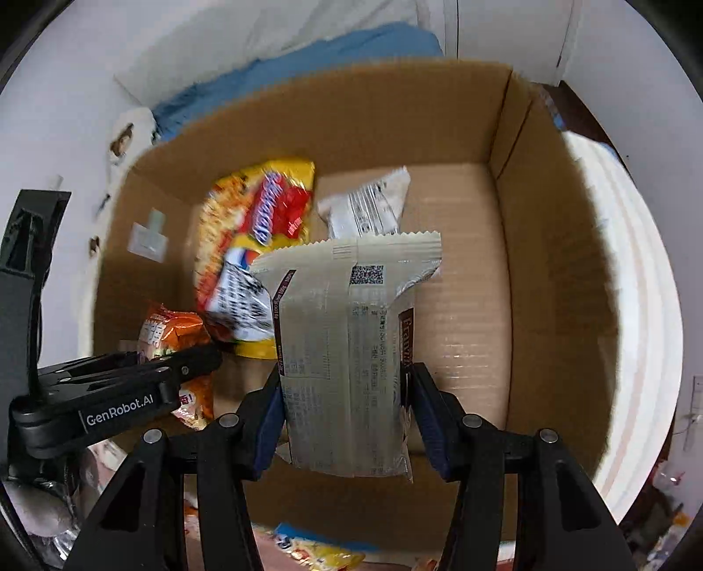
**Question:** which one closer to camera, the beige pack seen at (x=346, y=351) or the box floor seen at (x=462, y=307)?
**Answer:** That would be the beige pack.

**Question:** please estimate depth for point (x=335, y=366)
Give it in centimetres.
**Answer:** Point (x=335, y=366) sits about 9.6 centimetres away.

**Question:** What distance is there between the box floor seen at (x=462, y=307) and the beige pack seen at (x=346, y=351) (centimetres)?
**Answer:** roughly 11.3 centimetres

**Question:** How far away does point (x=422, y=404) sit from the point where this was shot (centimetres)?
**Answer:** It's about 9.0 centimetres away.

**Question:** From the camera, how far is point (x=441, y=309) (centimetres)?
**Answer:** 18.0 centimetres or so.

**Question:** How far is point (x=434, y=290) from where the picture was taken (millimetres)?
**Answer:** Somewhere near 183 millimetres.

